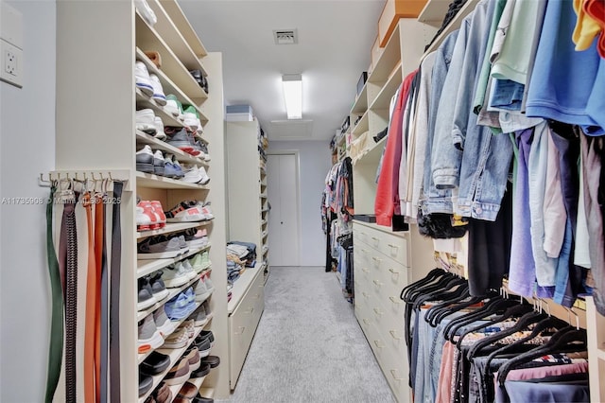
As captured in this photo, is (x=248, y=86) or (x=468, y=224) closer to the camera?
(x=468, y=224)

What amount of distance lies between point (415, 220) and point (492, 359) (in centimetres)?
55

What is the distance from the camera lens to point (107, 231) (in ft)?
3.06

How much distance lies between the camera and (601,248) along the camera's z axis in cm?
46

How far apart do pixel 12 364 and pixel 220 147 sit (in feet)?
4.15

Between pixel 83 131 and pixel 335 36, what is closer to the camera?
pixel 83 131

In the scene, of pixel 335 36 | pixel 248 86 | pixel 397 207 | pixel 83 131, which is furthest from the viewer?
pixel 248 86

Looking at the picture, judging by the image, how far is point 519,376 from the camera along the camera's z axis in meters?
0.66

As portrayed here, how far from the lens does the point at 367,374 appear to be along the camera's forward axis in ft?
6.18

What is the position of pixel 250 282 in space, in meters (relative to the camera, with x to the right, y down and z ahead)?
(-0.44, 0.69, 2.41)

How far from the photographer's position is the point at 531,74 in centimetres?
50

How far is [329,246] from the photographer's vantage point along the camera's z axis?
15.3 feet

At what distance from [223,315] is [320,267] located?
3547 millimetres

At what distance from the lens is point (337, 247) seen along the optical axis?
389 centimetres

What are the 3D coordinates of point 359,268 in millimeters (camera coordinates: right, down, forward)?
(515, 600, 2525)

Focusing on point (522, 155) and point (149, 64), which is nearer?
point (522, 155)

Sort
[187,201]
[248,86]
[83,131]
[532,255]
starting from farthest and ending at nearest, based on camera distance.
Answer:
[248,86]
[187,201]
[83,131]
[532,255]

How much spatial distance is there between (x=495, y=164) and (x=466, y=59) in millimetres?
295

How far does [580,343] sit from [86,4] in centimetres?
184

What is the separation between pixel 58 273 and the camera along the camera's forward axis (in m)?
0.86

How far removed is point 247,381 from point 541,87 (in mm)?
2063

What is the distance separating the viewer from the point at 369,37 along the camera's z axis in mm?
2186

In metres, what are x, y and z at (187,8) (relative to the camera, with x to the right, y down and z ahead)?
(-0.75, -1.25, 1.82)
